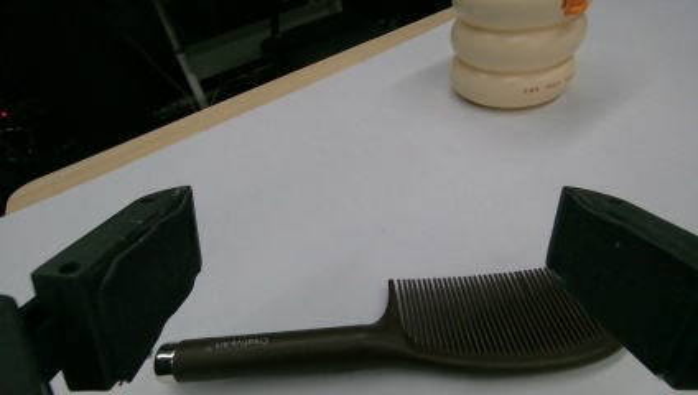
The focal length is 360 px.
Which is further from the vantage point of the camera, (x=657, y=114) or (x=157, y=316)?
(x=657, y=114)

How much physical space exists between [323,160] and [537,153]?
158 millimetres

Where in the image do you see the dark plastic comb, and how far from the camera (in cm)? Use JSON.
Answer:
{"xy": [394, 333], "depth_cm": 16.0}

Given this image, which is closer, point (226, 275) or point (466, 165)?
point (226, 275)

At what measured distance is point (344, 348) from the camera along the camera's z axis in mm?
156

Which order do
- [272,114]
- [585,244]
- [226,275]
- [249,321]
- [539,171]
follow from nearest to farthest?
[585,244] < [249,321] < [226,275] < [539,171] < [272,114]

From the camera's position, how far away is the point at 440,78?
0.366 metres

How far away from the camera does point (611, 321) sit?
7.3 centimetres

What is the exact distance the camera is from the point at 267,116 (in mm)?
358

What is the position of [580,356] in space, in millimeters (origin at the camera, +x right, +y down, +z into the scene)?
(96, 66, 146)

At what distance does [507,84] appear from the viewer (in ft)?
0.924

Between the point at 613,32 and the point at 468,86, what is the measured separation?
22.6 cm

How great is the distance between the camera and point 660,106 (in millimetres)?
276

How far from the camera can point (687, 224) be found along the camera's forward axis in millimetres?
192

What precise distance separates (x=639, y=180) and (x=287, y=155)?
0.246m

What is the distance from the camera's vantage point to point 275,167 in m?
0.287

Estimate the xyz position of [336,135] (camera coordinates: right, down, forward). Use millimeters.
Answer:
(-9, -53, 310)

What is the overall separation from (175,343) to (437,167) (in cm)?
19.5
